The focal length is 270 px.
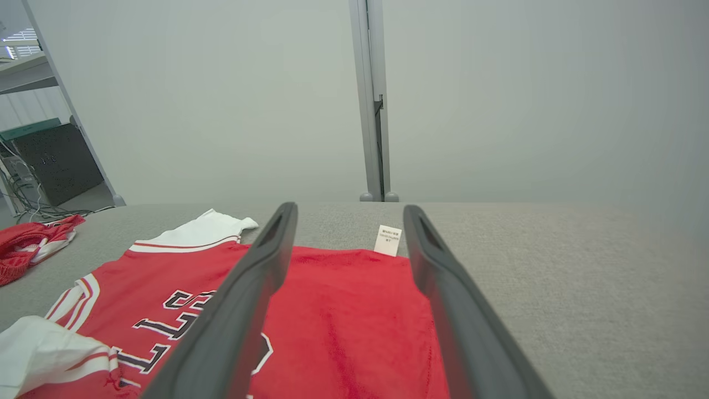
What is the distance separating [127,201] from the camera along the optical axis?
1.043 meters

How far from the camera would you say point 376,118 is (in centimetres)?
70.4

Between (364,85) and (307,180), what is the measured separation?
315mm

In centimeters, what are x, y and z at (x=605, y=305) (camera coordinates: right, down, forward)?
(22.4, 9.8, 23.0)

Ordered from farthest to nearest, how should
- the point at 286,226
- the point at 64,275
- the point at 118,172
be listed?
the point at 118,172 → the point at 64,275 → the point at 286,226

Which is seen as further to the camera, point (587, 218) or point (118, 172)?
point (118, 172)

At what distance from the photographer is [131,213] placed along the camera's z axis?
55.2cm

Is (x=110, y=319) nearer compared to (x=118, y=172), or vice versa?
(x=110, y=319)

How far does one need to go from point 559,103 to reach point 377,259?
57.4cm

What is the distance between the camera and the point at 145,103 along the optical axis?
0.814 metres

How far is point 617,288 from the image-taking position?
24.5 cm

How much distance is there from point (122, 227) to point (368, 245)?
469mm

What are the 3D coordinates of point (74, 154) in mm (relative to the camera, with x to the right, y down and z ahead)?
(-1859, -274, 1722)

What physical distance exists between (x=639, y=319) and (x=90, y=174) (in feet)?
8.753

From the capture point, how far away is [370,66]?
63.9cm

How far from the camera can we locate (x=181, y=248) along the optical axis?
36.7 centimetres

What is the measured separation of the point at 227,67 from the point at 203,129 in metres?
0.210

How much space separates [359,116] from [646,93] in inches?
24.30

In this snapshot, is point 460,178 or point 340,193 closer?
point 460,178

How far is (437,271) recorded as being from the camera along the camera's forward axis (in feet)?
0.256

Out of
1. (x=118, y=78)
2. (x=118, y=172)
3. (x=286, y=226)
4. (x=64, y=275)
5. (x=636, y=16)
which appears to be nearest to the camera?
(x=286, y=226)

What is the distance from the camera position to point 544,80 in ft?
1.854

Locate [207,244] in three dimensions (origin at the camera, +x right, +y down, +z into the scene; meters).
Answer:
(-0.201, 0.068, 0.370)
